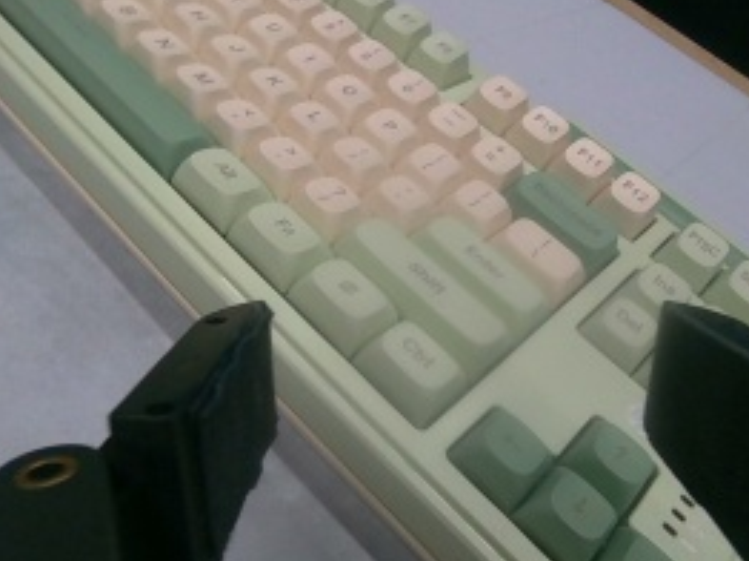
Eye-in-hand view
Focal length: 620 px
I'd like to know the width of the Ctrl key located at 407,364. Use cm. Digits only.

2.1

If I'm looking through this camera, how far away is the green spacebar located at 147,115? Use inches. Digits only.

6.5

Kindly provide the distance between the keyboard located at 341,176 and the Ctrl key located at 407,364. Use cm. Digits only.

6.6

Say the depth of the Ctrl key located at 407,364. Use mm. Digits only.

140

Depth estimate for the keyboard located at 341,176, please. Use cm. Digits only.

17.7

